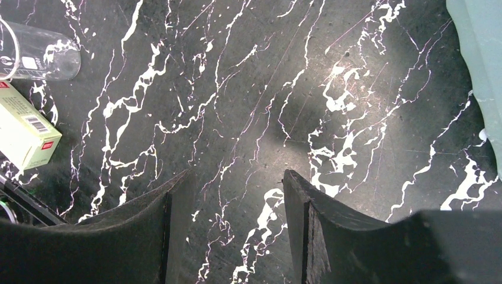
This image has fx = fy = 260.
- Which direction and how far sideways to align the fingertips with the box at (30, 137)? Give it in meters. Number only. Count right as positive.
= -0.255
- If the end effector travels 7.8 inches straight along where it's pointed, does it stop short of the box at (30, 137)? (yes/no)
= no
